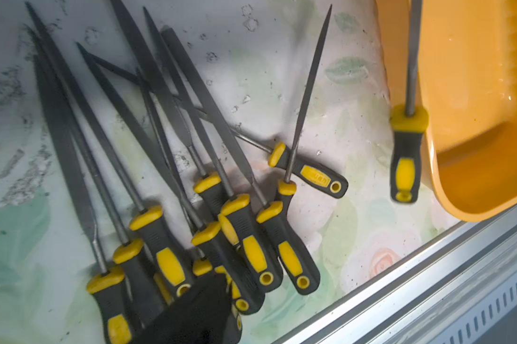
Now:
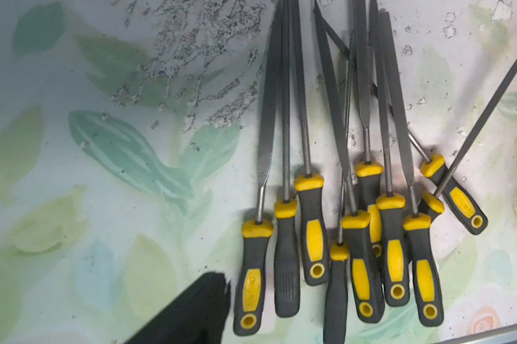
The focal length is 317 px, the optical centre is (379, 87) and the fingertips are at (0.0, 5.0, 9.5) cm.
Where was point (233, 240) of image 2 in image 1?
[87, 298]
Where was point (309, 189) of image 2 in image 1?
[147, 224]
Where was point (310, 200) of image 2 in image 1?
[151, 233]
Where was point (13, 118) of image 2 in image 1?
out of view
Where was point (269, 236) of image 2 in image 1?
[121, 281]
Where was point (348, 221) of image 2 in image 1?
[197, 237]
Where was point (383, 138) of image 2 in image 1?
[208, 150]
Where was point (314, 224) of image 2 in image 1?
[164, 252]
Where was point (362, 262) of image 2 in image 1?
[223, 267]
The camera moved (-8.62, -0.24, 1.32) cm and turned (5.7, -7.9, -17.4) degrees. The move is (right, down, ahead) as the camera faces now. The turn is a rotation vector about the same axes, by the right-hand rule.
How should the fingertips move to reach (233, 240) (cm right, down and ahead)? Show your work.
Same point in image 1: (87, 298)
Lens distortion: small
Corrected for the turn = (87, 298) rotated by (-5.7, 7.9, 17.4) degrees = (97, 230)
Parallax in x = 97 - 233 = -136 px
Pixels from centre = 97 - 379 = -282 px
Depth = (focal length * move right - pixels from centre * move ahead) / parallax = (317 * (-8.62) - (-282) * 1.32) / (-136) = (-2732.54 - (-372.24)) / (-136) = -2360.3 / (-136) = 17.4 cm
Right of the camera ≈ -8.0 cm
Down from the camera ≈ 7.8 cm
From the fingertips = (right, down, depth) - fingertips = (-8.0, 7.8, 17.4) - (0.0, 5.0, 9.5) = (-8.0, 2.8, 7.9) cm
Between the fingers? no
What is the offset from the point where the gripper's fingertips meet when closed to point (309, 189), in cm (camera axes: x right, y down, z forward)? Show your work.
Same point in image 1: (147, 224)
Lens distortion: small
Corrected for the turn = (147, 224) rotated by (-5.7, 7.9, 17.4) degrees = (169, 181)
Parallax in x = 169 - 309 = -140 px
Pixels from centre = 169 - 379 = -210 px
Depth = (focal length * move right - pixels from centre * move ahead) / parallax = (317 * (-8.62) - (-210) * 1.32) / (-140) = (-2732.54 - (-277.2)) / (-140) = -2455.34 / (-140) = 17.5 cm
Right of the camera ≈ -3.8 cm
Down from the camera ≈ 5.2 cm
From the fingertips = (right, down, depth) - fingertips = (-3.8, 5.2, 17.5) - (0.0, 5.0, 9.5) = (-3.8, 0.2, 8.0) cm
Between the fingers? no
